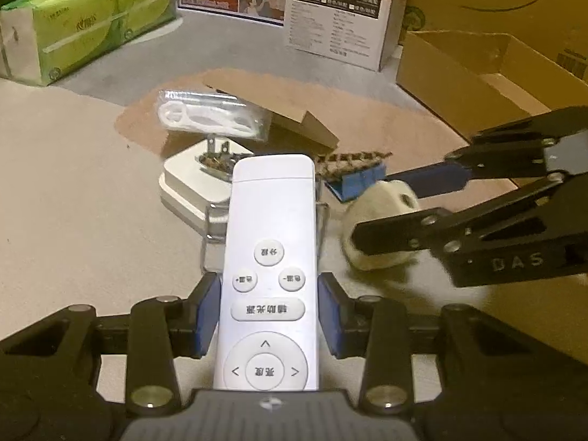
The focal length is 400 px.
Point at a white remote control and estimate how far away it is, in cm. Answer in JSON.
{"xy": [267, 325], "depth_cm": 13.7}
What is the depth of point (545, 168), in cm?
16.5
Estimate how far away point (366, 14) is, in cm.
42.5
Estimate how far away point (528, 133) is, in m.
0.19
